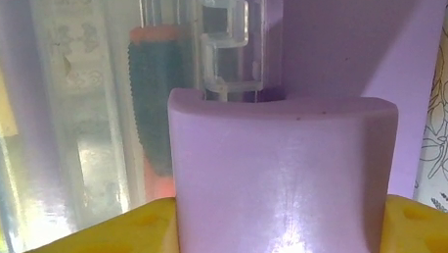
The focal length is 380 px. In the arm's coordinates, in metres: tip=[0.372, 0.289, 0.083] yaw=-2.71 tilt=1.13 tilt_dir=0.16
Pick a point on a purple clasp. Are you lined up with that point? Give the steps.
Purple clasp: pixel (281, 171)
Spot straight below the gripper: (278, 217)
Gap right in the image: about 0.012 m
Gap up in the image: about 0.019 m
Image right, in the arm's axes = (cos(yaw), sin(yaw)) = (cos(-2.71), sin(-2.71)) = (-0.908, -0.418)
Image up, in the arm's axes = (-sin(yaw), cos(yaw)) = (0.418, -0.908)
Move = gap right * image right + gap up * image up = 0.012 * (-0.908, -0.418) + 0.019 * (0.418, -0.908) = (-0.003, -0.022) m
Goal = tip + move = (0.372, 0.289) + (-0.003, -0.022) = (0.369, 0.267) m
Length of the move = sqrt((-0.003)^2 + (-0.022)^2) = 0.022 m
Lined up (within 0.02 m)? 0.022 >= 0.02, so no
